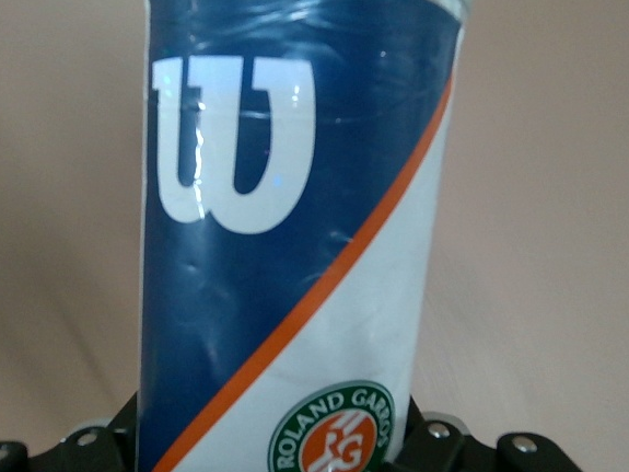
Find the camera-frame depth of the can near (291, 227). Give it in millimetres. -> 85 mm
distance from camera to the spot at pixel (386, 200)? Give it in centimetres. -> 8.9 cm
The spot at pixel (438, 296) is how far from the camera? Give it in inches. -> 9.3 in
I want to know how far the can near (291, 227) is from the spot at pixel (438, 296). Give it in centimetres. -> 17.1 cm
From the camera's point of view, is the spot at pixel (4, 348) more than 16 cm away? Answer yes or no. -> yes
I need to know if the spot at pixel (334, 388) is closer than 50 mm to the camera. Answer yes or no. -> no
